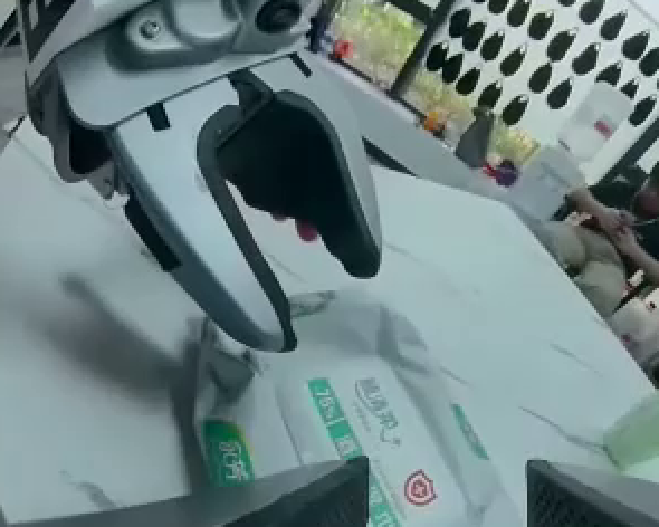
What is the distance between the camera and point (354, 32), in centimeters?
254
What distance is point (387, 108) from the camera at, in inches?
89
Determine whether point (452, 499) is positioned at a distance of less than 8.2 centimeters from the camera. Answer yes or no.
no
